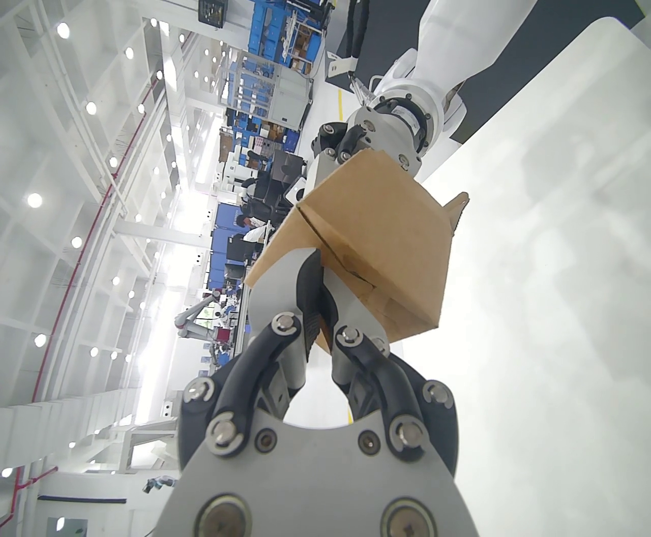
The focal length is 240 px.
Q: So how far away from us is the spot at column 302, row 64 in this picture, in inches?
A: ~225.3 in.
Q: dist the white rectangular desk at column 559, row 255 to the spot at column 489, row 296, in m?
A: ~0.129 m.
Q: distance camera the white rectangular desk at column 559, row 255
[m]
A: ~0.345 m.
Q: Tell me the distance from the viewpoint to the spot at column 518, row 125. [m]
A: ~0.422 m.
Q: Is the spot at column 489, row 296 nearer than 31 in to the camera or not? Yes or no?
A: Yes.
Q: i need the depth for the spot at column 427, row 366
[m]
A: ~0.551 m.
